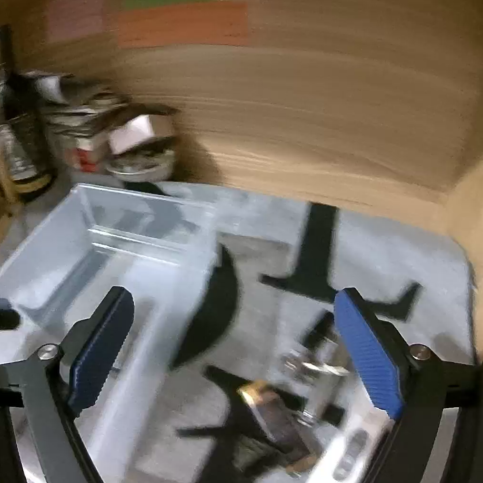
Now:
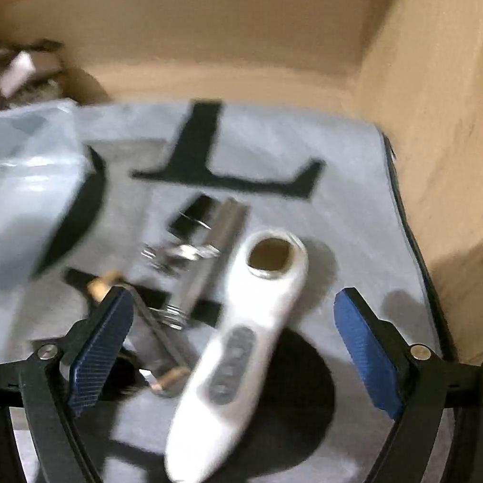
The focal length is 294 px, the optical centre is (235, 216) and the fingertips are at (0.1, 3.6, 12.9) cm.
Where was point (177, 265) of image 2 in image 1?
[311, 375]
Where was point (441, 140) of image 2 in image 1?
out of view
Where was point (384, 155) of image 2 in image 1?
[467, 283]
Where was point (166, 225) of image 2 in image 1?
[299, 338]
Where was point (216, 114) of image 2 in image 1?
[333, 223]
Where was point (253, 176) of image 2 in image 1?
[365, 295]
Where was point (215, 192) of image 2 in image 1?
[335, 309]
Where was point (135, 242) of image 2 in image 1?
[271, 349]
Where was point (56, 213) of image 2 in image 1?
[189, 305]
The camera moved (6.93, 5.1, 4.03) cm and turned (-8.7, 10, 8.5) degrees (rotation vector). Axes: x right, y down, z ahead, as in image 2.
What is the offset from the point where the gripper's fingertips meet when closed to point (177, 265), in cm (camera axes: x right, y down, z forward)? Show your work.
Same point in image 1: (311, 375)
Lens distortion: too large to triangulate
Estimated depth ~ 17.6 cm
Right of the camera = (x - centre x) * depth / focal length = (177 - 235) * 17.6 / 294 = -3.5 cm
Down from the camera = (y - centre y) * depth / focal length = (265 - 216) * 17.6 / 294 = 2.9 cm
From the fingertips = (right, down, depth) - fingertips = (-3.5, 2.9, 17.6) - (0.1, 3.6, 12.9) = (-3.6, -0.7, 4.7) cm
Between the fingers? no
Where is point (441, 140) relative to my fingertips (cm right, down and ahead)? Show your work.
Same point in image 1: out of view, so can't triangulate
Estimated depth ~ 15.5 cm
Right of the camera ~ 13.7 cm
Down from the camera ~ -5.0 cm
From the fingertips = (right, down, depth) - fingertips = (13.7, -5.0, 15.5) - (0.1, 3.6, 12.9) = (13.6, -8.6, 2.6) cm
Between the fingers? no
